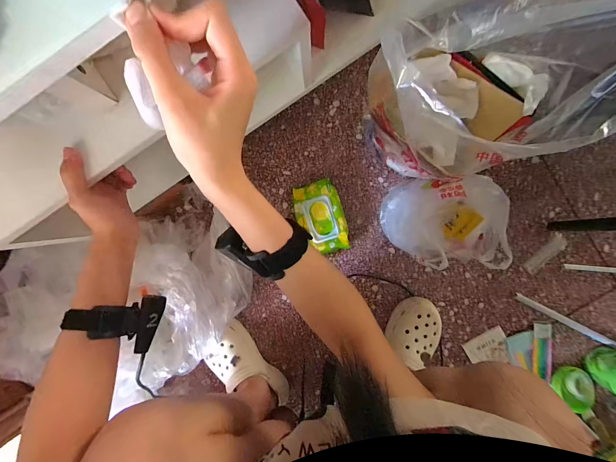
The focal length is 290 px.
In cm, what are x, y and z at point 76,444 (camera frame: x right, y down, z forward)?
(-22.4, 20.7, 27.7)

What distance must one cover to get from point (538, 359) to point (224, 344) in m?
0.777

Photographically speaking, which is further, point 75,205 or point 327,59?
point 327,59

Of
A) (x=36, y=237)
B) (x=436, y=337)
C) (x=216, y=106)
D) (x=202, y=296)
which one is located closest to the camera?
(x=216, y=106)

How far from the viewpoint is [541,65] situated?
1.103ft

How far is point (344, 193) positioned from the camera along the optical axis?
2.230ft

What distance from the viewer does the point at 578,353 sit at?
0.724m

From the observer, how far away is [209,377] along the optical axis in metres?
0.725

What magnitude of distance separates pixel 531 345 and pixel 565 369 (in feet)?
0.367

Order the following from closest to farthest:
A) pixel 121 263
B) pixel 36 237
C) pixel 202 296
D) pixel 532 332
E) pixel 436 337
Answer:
pixel 121 263, pixel 36 237, pixel 202 296, pixel 436 337, pixel 532 332

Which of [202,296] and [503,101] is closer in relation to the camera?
[503,101]

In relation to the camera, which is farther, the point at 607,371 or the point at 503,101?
the point at 607,371

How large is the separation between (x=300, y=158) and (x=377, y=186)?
195 millimetres

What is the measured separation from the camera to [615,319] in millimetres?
745

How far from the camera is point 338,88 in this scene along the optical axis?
0.660 meters

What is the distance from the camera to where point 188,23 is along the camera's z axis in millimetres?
181

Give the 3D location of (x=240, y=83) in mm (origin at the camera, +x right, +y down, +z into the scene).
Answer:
(-48, -104, 202)

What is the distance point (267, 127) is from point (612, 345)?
1.023 m

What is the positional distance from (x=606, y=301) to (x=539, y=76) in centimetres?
74.0

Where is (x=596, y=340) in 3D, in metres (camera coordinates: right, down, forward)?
(0.743, 0.281, 0.738)

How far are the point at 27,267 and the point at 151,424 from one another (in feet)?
1.808

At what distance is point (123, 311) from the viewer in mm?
346

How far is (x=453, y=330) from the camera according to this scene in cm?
71.4
